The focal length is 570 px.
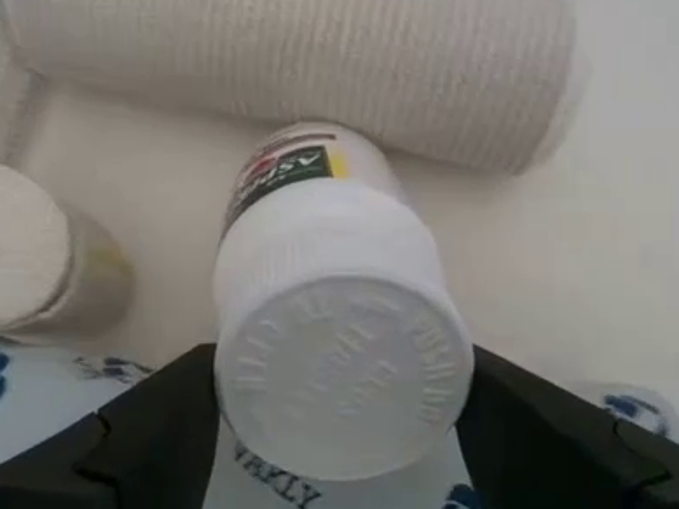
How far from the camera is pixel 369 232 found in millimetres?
98

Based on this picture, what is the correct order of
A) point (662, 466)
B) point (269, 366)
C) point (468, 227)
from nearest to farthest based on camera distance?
1. point (662, 466)
2. point (269, 366)
3. point (468, 227)

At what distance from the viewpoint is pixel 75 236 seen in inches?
5.80

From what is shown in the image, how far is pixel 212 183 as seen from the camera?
19.0 centimetres

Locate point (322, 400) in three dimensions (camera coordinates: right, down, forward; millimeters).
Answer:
(-3, 25, 95)

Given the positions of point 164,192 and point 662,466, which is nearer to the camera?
point 662,466

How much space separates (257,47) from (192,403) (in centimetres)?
10.7

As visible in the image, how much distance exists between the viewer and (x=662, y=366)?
0.614ft

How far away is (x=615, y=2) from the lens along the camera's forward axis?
19.8 centimetres

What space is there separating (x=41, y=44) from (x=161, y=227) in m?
0.066

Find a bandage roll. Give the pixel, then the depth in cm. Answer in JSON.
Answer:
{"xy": [294, 49], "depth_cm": 15.6}

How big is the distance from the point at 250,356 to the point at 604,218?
144 mm

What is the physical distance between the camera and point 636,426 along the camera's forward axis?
7.7 centimetres

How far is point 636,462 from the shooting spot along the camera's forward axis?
0.067 m

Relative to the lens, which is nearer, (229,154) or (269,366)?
(269,366)

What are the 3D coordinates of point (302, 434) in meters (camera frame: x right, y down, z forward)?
(-0.007, 0.031, 0.097)

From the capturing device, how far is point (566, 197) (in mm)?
191

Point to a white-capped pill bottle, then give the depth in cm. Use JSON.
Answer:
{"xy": [327, 354], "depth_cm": 9.2}
